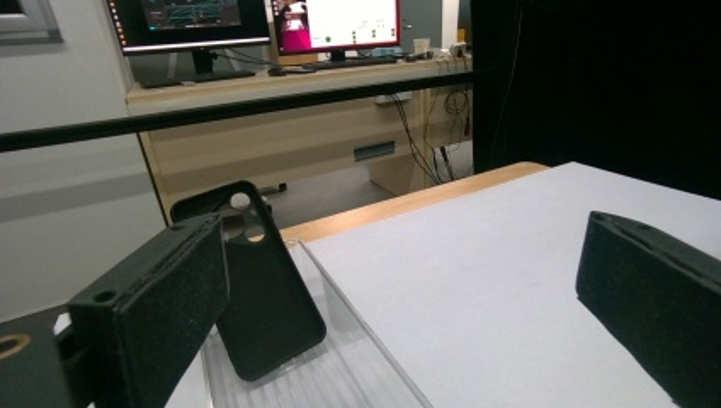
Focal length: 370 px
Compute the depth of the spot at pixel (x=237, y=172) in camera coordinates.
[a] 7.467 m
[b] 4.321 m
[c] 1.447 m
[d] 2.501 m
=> c
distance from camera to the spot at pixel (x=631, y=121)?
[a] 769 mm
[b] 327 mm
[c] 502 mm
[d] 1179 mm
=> d
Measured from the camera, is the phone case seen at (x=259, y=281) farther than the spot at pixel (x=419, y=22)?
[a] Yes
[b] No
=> b
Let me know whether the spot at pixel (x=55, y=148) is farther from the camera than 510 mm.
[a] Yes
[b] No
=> a
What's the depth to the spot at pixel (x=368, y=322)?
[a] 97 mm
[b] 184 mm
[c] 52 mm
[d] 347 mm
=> d
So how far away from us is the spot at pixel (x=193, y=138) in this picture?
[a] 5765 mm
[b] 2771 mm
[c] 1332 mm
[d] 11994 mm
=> c
